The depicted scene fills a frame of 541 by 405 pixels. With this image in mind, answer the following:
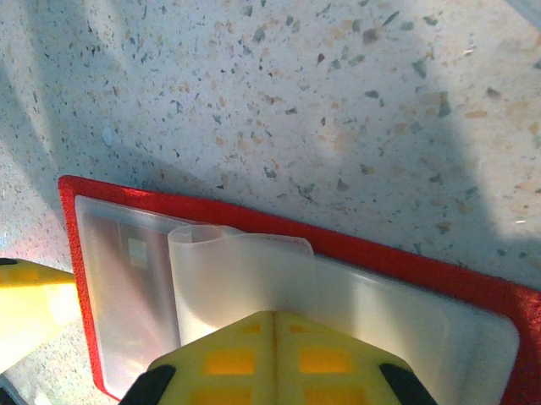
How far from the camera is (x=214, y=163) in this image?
103 millimetres

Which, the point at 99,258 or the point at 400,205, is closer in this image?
the point at 400,205

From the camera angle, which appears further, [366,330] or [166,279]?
[166,279]

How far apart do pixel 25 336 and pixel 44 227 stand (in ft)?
0.237

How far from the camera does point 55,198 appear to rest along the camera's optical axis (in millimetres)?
178

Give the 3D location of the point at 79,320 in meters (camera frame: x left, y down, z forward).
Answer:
(0.116, 0.072, 0.199)

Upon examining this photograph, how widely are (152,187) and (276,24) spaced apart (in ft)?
0.243

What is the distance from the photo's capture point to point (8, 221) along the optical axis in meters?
0.234

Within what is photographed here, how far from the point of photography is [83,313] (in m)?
0.146

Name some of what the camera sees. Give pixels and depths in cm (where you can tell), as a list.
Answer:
- holder (405, 258): 7.4 cm
- clear pocket leaf (240, 275)

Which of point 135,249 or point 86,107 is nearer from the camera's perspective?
point 135,249

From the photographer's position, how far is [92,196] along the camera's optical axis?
0.123 meters

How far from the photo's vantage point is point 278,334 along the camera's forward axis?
7.5 centimetres

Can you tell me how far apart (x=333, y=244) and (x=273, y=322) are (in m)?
0.024

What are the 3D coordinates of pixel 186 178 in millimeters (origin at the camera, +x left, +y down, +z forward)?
(28, -8, 113)

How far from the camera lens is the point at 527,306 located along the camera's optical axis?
0.062 m

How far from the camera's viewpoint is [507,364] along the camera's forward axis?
0.212 ft

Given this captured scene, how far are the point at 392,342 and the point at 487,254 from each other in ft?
0.095
